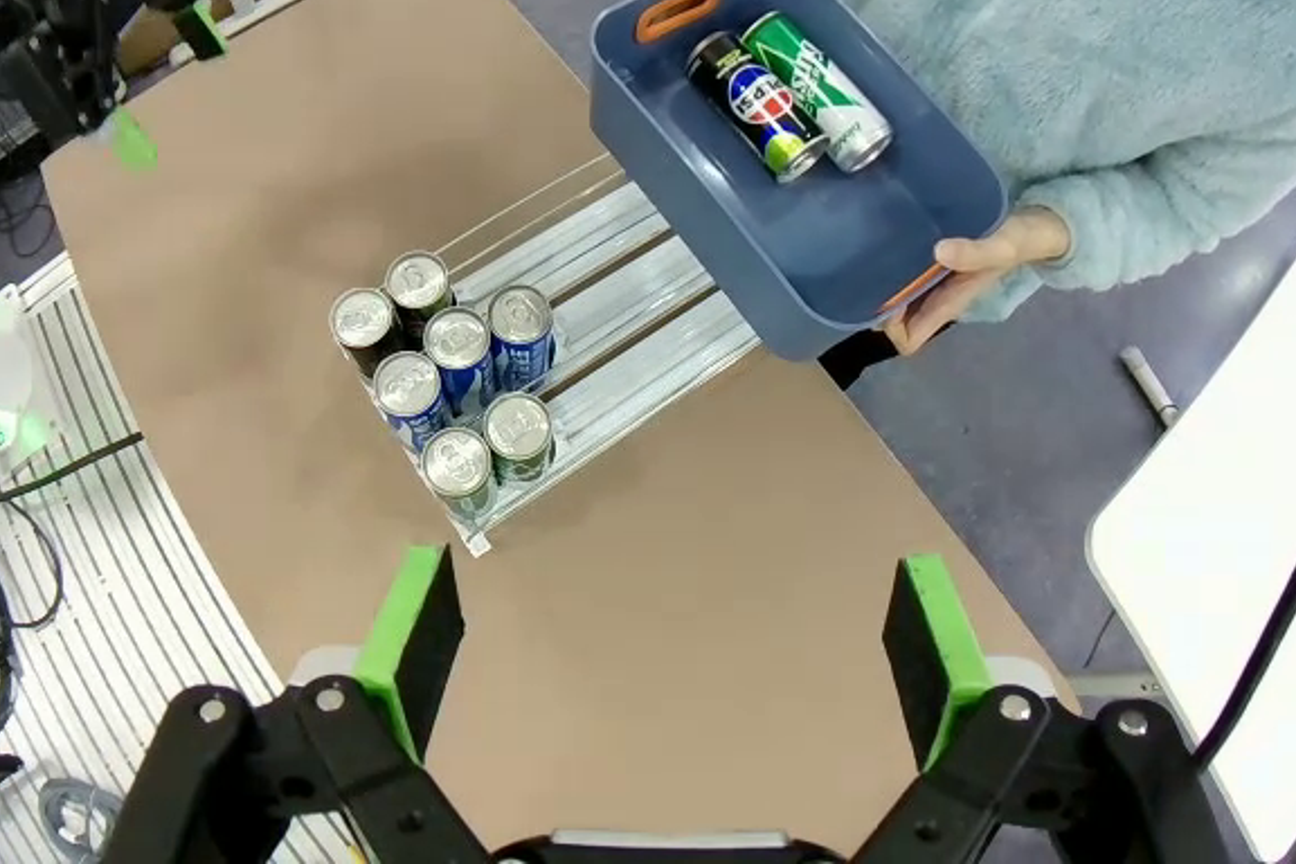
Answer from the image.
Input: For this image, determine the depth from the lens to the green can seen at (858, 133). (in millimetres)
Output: 595 mm
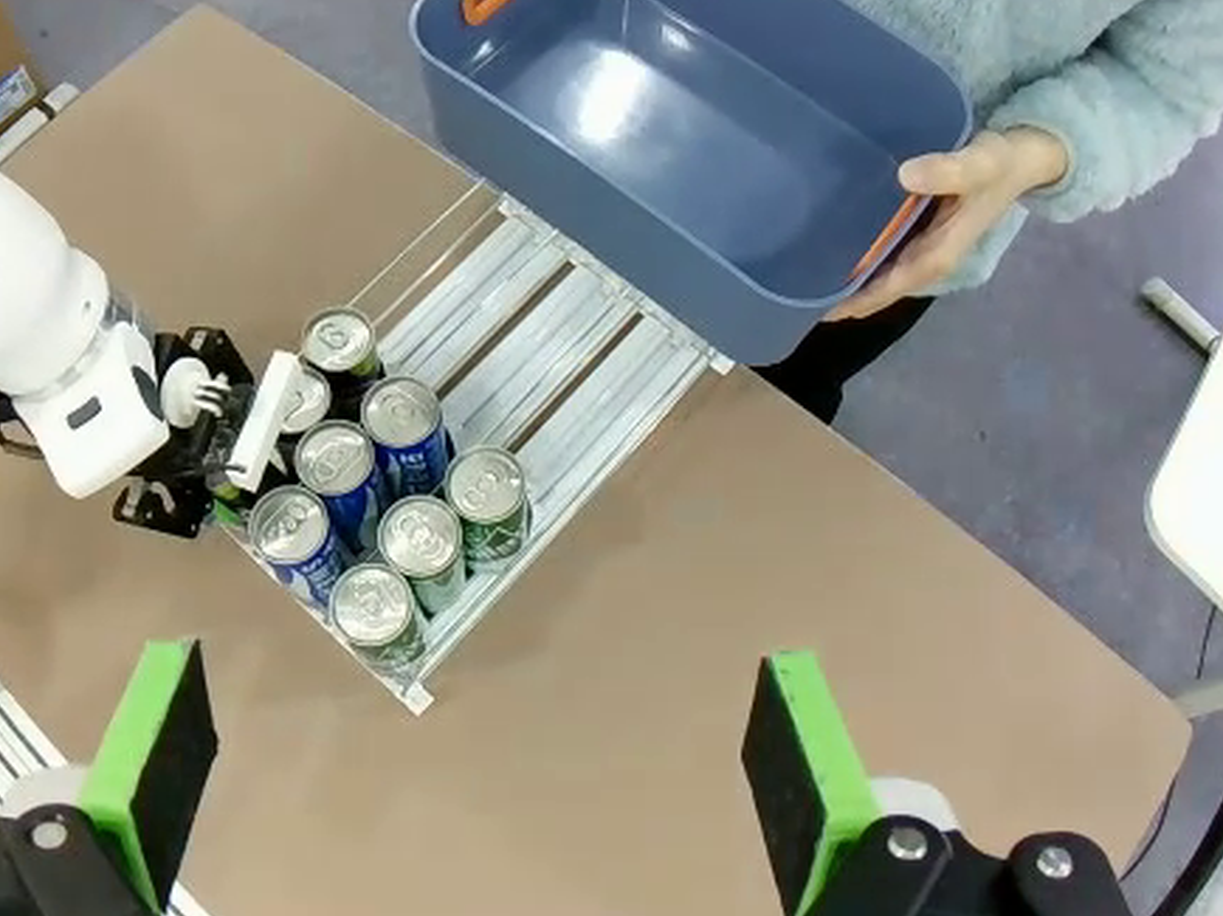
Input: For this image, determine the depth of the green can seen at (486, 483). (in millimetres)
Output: 633 mm
